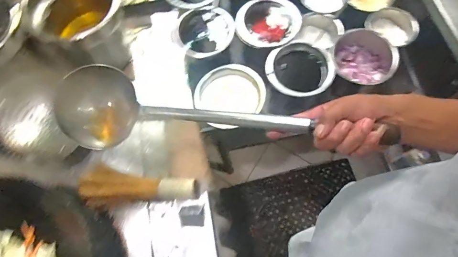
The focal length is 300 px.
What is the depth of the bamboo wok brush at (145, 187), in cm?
73.6
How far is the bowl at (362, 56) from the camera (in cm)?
77.3
